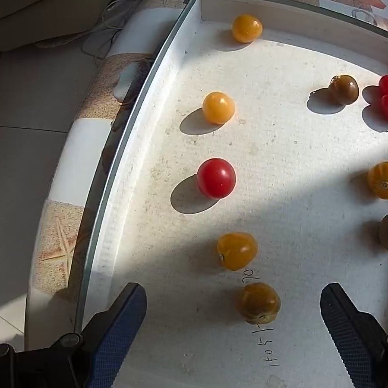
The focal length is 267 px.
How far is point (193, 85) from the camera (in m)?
0.177
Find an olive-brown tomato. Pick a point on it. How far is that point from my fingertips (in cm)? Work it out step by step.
Where the fingertips would meet: at (232, 283), depth ≈ 13.1 cm
Olive-brown tomato: at (260, 303), depth ≈ 13.2 cm
Ahead = object depth - fingertip depth = 13.2 - 13.1 = 0.1 cm
Right of the fingertips ≈ 1.4 cm
Down from the fingertips ≈ 1.1 cm
Total distance = sqrt(ahead^2 + right^2 + down^2) = sqrt(0.1^2 + 1.4^2 + 1.1^2) = 1.8 cm
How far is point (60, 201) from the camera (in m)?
0.161
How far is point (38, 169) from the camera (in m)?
0.778
